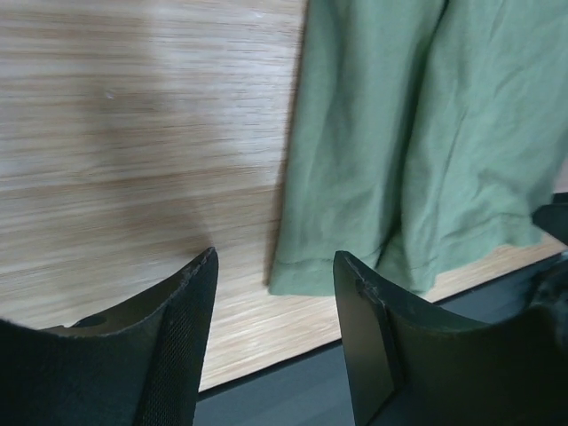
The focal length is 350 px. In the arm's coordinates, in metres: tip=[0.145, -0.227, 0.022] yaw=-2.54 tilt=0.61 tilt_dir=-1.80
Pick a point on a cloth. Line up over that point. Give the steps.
Cloth: at (429, 145)
Spot straight below the gripper: (262, 241)
Gap right in the image ~ 0.075 m
Gap up in the image ~ 0.041 m
Image right, in the arm's axes = (cos(yaw), sin(yaw)) = (cos(-2.54), sin(-2.54)) = (-0.824, -0.566)
Image up, in the arm's axes = (-sin(yaw), cos(yaw)) = (0.566, -0.824)
Move = gap right * image right + gap up * image up = 0.075 * (-0.824, -0.566) + 0.041 * (0.566, -0.824) = (-0.039, -0.076) m
Target = tip + move = (0.145, -0.227) + (-0.039, -0.076) = (0.106, -0.303) m
Distance to move = sqrt((-0.039)**2 + (-0.076)**2) = 0.085 m
Lined up before the move (within 0.02 m)? 0.085 >= 0.02, so no
